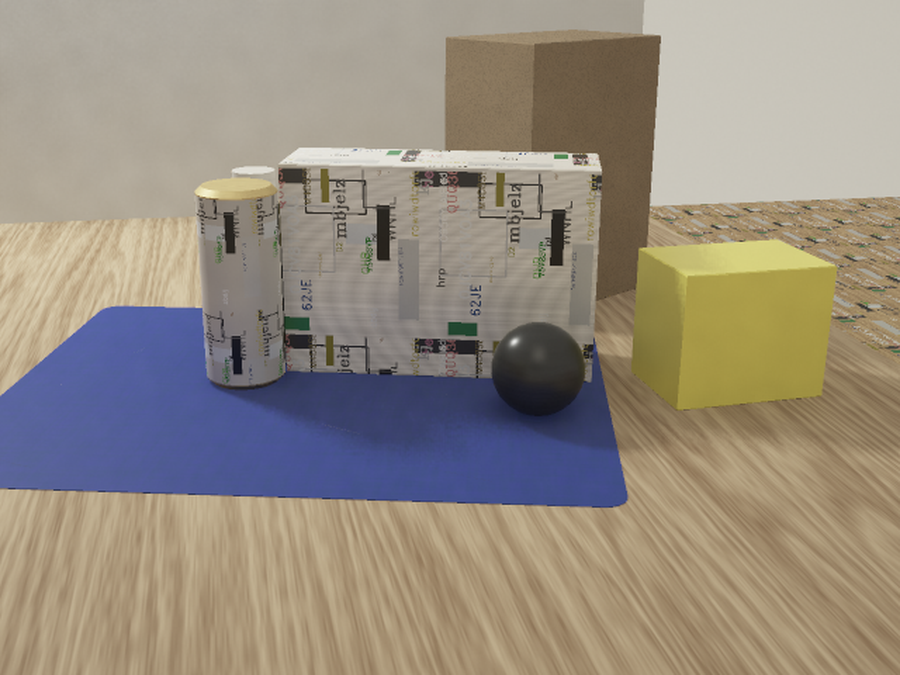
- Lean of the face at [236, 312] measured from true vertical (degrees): 0
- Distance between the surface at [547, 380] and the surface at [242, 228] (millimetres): 215
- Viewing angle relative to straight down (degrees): 71
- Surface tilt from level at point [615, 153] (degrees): 90
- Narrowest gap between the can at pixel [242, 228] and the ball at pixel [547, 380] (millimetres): 147
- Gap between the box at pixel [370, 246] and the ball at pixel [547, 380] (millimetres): 27
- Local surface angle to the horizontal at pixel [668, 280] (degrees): 90
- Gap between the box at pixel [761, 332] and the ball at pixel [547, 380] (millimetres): 59
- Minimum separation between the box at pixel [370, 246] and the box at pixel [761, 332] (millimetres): 28
